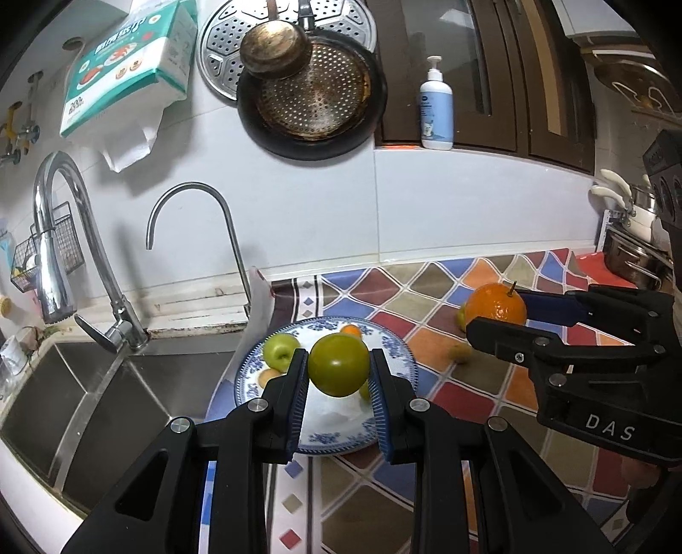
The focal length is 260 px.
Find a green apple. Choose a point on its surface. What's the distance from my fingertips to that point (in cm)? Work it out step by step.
Where the fingertips would meet: pixel (337, 357), depth ≈ 13.1 cm
Green apple: pixel (278, 349), depth ≈ 30.0 cm
Ahead = object depth - fingertip depth = 30.0 - 13.1 = 16.9 cm
Right of the fingertips ≈ -7.1 cm
Down from the fingertips ≈ 3.6 cm
Distance = √(ahead² + right² + down²) = √(16.9² + (-7.1)² + 3.6²) = 18.7 cm
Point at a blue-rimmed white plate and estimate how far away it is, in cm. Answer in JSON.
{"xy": [337, 425], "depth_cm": 24.2}
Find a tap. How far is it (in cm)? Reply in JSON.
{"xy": [133, 331], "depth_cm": 38.9}
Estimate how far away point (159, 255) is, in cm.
42.8
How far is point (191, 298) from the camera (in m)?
0.465
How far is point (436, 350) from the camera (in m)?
0.328
